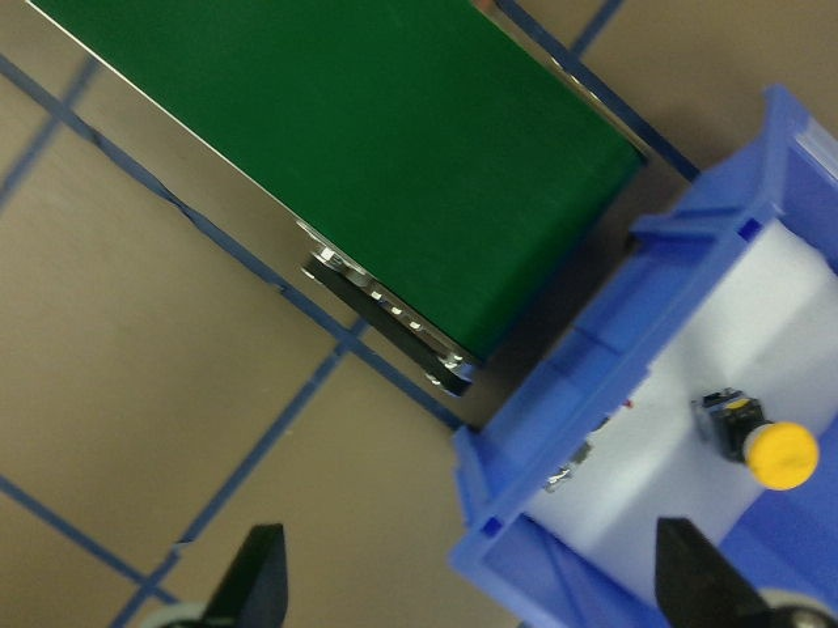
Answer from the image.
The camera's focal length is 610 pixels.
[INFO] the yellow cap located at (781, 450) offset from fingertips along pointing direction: 8 inches.
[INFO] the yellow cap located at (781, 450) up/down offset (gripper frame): Down: 2 inches.
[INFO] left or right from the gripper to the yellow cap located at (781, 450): Right.
